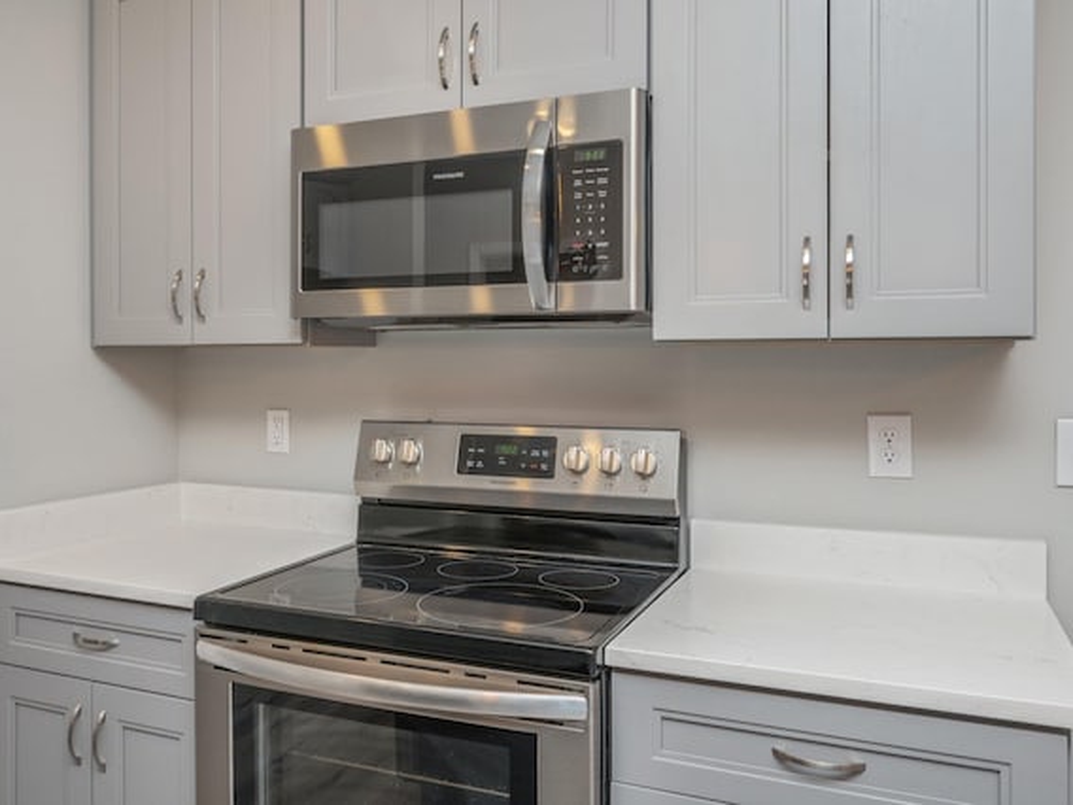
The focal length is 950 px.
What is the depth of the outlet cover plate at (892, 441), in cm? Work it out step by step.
Endpoints: (889, 413), (889, 478)
Physical size ≈ 12.6 cm
Size in pixels = 478 − 413 = 65 px
Depth = focal length × physical size ÷ size in pixels = 950 × 12.6 ÷ 65 = 184.2 cm
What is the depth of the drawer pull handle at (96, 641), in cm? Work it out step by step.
Endpoints: (72, 637), (119, 646)
Physical size ≈ 9.6 cm
Size in pixels = √((119 − 72)² + (646 − 637)²) = 48 px
Depth = focal length × physical size ÷ size in pixels = 950 × 9.6 ÷ 48 = 190.0 cm
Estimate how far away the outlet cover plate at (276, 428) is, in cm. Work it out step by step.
Endpoints: (278, 409), (277, 453)
Physical size ≈ 11.5 cm
Size in pixels = √((278 − 277)² + (453 − 409)²) = 44 px
Depth = focal length × physical size ÷ size in pixels = 950 × 11.5 ÷ 44 = 248.3 cm
